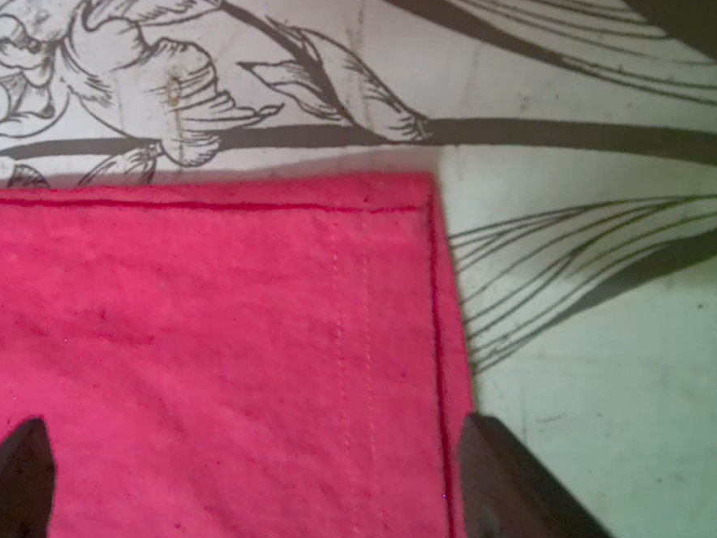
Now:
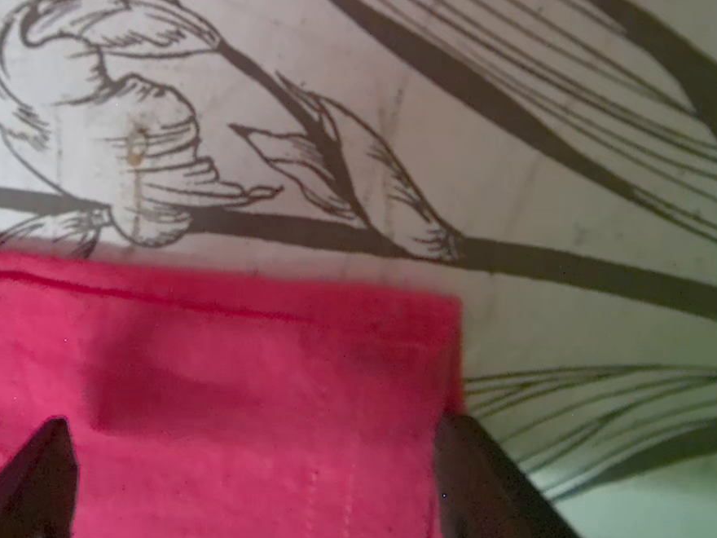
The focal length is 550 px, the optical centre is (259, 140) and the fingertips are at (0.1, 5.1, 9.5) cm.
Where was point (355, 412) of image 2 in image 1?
[363, 275]
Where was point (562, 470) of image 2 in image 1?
[544, 302]
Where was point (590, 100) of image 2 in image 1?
out of view
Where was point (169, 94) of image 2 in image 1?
[191, 47]
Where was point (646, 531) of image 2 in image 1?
[626, 347]
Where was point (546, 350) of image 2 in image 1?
[512, 201]
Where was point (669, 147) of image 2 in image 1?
[585, 16]
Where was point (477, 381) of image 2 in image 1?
[459, 236]
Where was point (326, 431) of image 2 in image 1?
[343, 294]
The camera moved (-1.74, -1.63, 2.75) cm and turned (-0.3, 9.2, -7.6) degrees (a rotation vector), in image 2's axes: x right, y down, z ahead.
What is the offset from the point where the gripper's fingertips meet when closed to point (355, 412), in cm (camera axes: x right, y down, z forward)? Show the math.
In image 1: (363, 275)
Lens distortion: small
With the camera's turn undone = (363, 275) rotated by (0.3, -9.2, 7.6) degrees = (255, 277)
Parallax in y = 277 − 412 = -135 px
Pixels from centre = 277 − 140 = 137 px
Depth = (focal length × move down − pixels from centre × move ahead) / parallax = (550 × (-1.63) − 137 × 2.75) / (-135) = (-896.5 − 376.75) / (-135) = -1273.25 / (-135) = 9.4 cm
Right of the camera ≈ 1.6 cm
Down from the camera ≈ 4.3 cm
From the fingertips = (right, down, depth) − fingertips = (1.6, 4.3, 9.4) − (0.1, 5.1, 9.5) = (1.5, -0.8, -0.1) cm
Between the fingers? yes
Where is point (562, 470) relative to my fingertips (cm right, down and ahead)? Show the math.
In image 1: (544, 302)
Lens distortion: small
With the camera's turn undone = (544, 302) rotated by (0.3, -9.2, 7.6) degrees = (418, 317)
Parallax in y = 317 − 470 = -153 px
Pixels from centre = 317 − 140 = 177 px
Depth = (focal length × move down − pixels from centre × move ahead) / parallax = (550 × (-1.63) − 177 × 2.75) / (-153) = (-896.5 − 486.75) / (-153) = -1383.25 / (-153) = 9.0 cm
Right of the camera ≈ 5.0 cm
Down from the camera ≈ 5.1 cm
From the fingertips = (right, down, depth) − fingertips = (5.0, 5.1, 9.0) − (0.1, 5.1, 9.5) = (4.9, 0.0, -0.5) cm
Between the fingers? maybe
